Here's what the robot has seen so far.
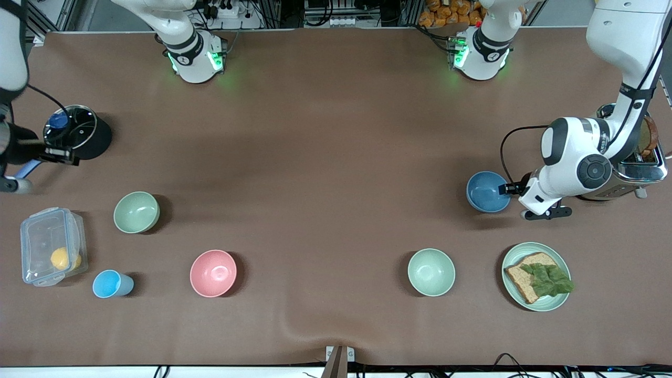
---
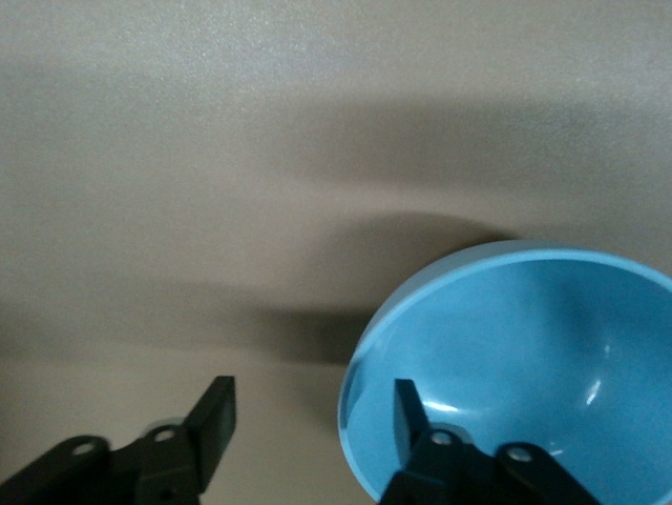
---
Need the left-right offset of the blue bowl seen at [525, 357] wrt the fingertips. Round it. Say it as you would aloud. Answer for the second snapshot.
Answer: Right: ten centimetres.
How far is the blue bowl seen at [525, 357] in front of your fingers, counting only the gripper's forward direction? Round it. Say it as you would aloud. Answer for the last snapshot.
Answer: Three centimetres.
